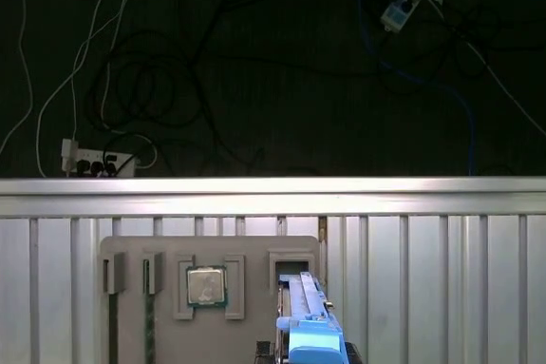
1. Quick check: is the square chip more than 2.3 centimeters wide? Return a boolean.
true
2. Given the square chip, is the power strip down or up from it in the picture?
up
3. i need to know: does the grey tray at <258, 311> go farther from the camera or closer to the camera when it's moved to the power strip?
farther
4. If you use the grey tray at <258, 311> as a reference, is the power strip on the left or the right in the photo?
left
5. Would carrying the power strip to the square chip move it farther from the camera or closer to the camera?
closer
